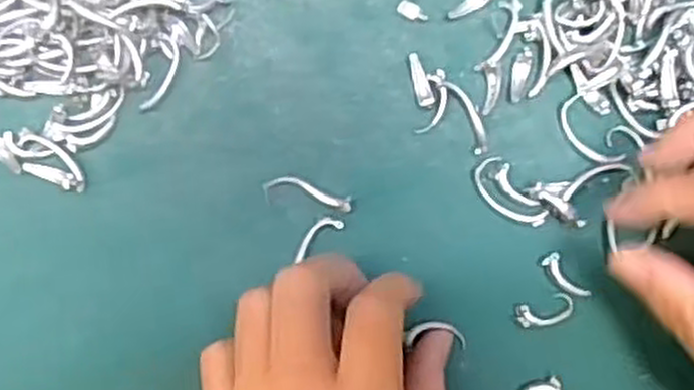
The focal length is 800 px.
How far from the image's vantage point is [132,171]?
0.286 metres

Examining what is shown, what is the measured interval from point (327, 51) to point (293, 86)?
0.062 ft

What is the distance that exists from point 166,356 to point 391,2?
15.3cm

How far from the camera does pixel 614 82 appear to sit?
296mm

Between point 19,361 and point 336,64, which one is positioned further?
point 336,64

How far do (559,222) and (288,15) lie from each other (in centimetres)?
12.5

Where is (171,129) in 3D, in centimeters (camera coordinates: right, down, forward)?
(-6.4, -2.4, 28.9)

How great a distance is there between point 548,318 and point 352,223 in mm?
76

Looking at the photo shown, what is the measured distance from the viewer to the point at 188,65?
11.49 inches

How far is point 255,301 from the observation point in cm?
24.6

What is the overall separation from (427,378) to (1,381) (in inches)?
5.71

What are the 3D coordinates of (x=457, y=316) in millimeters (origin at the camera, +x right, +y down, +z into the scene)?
(39, 43, 286)

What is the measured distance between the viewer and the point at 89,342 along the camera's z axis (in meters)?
0.276

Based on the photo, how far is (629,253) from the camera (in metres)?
0.249

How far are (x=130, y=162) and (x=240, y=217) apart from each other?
1.75 inches

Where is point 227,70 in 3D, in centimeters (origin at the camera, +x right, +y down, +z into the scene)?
(-4.4, -4.6, 29.4)

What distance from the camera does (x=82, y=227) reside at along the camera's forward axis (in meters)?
0.281

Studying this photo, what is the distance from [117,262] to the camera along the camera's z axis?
0.922 ft

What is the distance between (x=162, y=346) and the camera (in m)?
0.278
